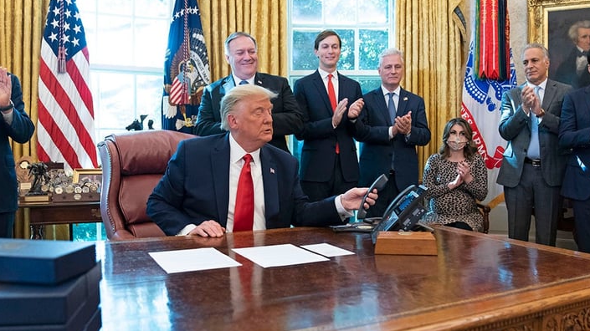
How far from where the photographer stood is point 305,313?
1218 millimetres

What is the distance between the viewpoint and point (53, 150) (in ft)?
14.4

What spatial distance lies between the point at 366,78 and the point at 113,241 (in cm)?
418

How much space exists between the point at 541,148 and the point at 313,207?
7.73 feet

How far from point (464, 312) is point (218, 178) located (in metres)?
1.40

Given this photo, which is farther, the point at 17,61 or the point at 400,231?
the point at 17,61

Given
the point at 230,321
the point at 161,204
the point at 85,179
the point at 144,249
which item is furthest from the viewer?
the point at 85,179

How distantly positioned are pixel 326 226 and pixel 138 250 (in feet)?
2.92

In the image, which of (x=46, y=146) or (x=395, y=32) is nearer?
(x=46, y=146)

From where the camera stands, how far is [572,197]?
378 cm

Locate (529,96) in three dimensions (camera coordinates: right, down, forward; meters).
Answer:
(1.64, -0.48, 3.76)

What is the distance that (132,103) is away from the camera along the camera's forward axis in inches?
200

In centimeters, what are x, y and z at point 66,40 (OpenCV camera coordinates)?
(-187, -103, 439)

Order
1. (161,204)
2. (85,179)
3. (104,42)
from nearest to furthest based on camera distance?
(161,204)
(85,179)
(104,42)

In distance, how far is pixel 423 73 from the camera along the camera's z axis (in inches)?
219

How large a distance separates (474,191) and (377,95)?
1070mm

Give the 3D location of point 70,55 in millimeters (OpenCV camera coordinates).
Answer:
(-1852, -909, 4429)

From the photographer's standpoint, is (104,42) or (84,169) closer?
(84,169)

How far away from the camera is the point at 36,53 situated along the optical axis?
437 centimetres

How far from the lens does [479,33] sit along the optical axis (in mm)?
5262

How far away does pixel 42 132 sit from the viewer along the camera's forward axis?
436cm

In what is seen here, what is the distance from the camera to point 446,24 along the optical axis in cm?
555

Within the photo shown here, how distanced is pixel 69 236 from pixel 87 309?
3692 mm
